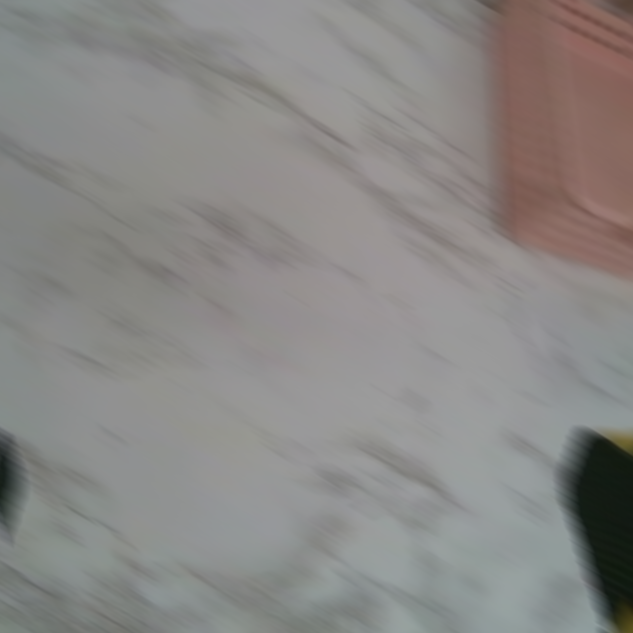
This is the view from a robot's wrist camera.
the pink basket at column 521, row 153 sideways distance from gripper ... Right by 18.7 centimetres.
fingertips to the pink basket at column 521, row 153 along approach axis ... 39.7 centimetres.
